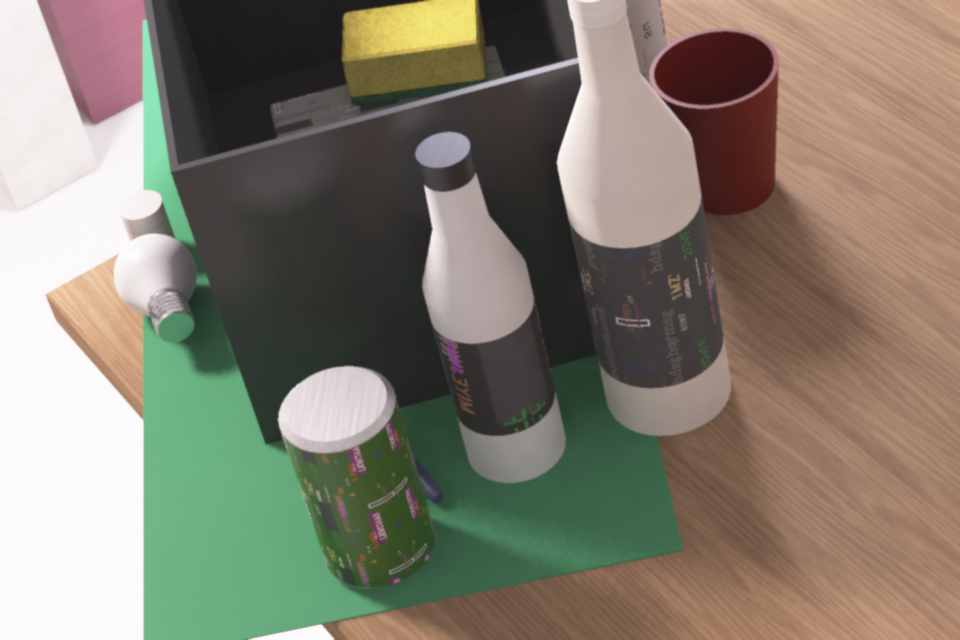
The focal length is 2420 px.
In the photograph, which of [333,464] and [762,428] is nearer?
[333,464]

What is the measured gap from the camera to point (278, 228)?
4.568 feet

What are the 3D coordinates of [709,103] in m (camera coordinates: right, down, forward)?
(0.151, -0.142, 1.591)

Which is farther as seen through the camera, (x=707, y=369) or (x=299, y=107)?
(x=299, y=107)

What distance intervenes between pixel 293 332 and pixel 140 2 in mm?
1909

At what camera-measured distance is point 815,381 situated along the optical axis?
1453 millimetres

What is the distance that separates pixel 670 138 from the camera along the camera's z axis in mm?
1320

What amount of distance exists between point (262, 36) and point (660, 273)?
0.507 metres

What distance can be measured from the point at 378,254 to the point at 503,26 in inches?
15.84

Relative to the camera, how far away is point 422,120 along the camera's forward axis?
1.363 metres

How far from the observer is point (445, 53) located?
1.634 m

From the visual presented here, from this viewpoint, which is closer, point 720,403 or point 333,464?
point 333,464

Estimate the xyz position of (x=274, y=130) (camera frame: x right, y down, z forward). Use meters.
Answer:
(-0.147, -0.135, 1.730)

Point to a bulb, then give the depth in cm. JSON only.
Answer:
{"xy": [158, 283], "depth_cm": 156.6}

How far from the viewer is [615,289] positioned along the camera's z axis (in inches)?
53.83

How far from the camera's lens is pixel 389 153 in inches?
54.06

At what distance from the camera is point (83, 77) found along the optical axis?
129.09 inches

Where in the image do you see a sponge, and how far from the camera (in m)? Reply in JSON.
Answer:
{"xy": [413, 50], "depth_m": 1.633}

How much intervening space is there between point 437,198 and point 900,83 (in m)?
0.465
